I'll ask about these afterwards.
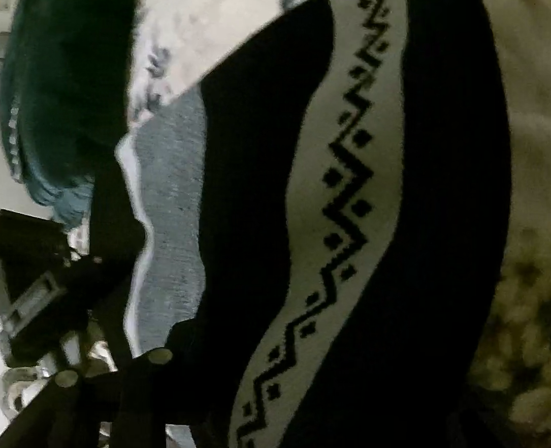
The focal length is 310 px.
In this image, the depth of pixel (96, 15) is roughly 34.1 cm.
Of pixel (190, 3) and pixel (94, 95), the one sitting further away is pixel (94, 95).
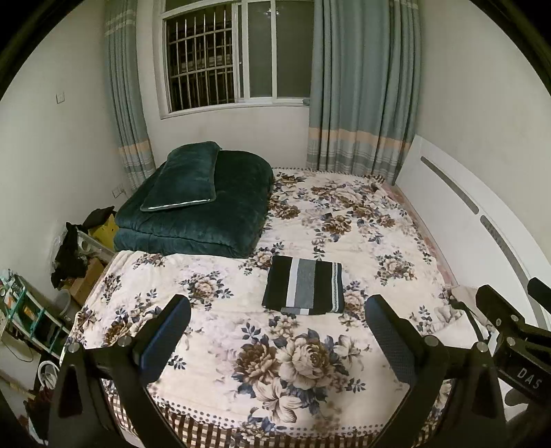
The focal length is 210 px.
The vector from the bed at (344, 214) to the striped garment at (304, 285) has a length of 53.4 cm.
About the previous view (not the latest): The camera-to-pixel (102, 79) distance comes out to 36.7 cm.
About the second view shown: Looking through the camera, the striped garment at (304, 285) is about 73.8 cm away.
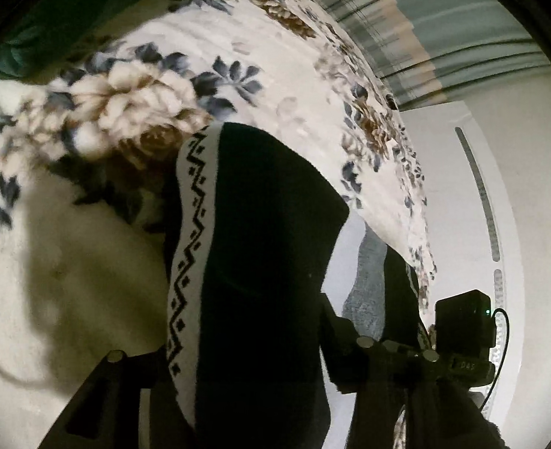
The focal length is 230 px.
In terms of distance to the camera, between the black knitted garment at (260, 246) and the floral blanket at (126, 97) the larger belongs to the floral blanket.
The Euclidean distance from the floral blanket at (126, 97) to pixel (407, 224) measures 51.3 cm.
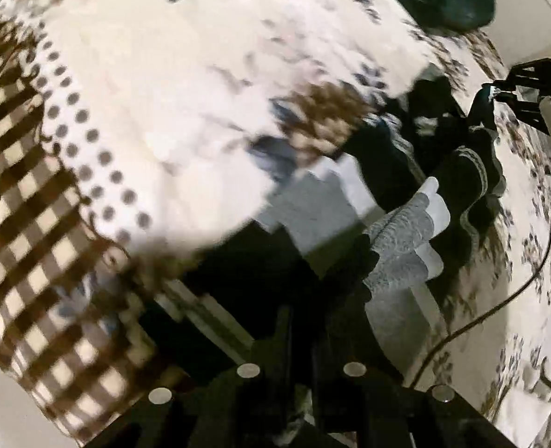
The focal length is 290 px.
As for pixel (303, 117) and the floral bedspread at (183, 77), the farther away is pixel (303, 117).
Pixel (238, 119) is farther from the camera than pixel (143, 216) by 4.7 cm.
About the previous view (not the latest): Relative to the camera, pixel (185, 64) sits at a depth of 12.7 cm.
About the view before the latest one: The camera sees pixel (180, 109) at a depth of 12.2 cm.
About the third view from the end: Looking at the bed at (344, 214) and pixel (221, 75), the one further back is pixel (221, 75).
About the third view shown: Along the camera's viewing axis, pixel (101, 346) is 6.7 cm out.
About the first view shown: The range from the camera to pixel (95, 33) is 34.6 cm.
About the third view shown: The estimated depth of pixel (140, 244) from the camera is 9.4 cm.
